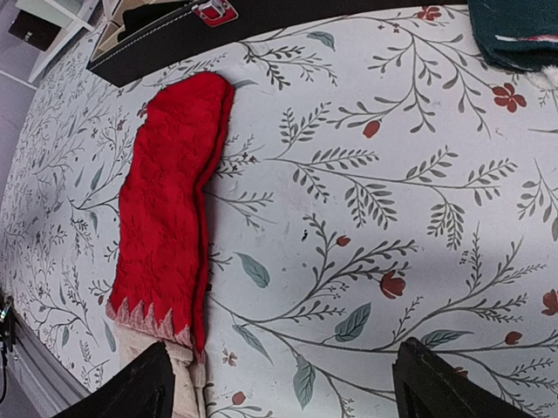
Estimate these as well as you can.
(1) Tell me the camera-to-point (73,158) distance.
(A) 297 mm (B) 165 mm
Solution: (A) 297 mm
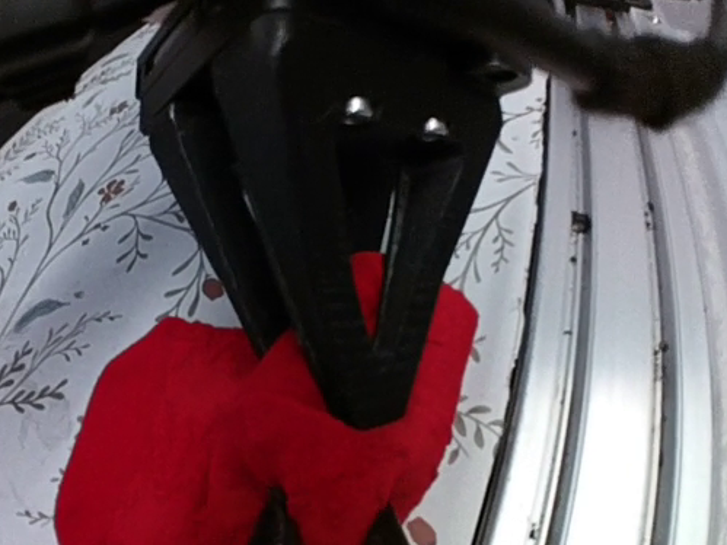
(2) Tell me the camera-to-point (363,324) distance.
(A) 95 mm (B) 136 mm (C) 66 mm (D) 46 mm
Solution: (A) 95 mm
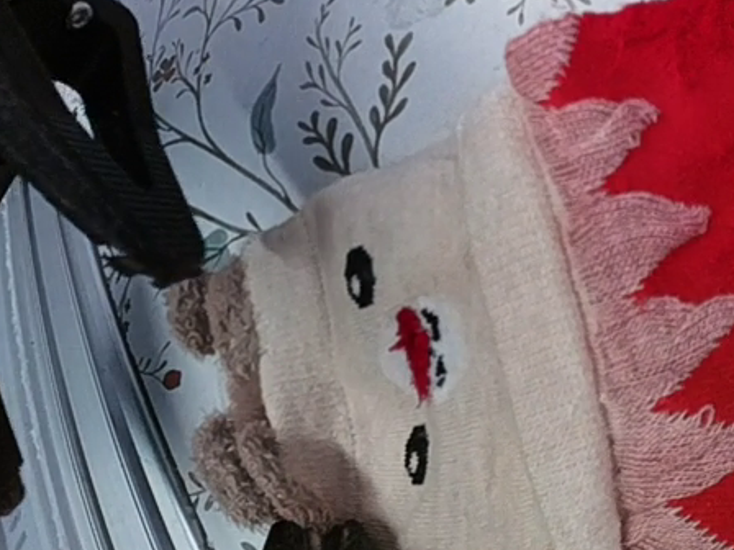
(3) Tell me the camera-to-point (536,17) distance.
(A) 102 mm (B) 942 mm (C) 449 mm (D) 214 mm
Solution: (A) 102 mm
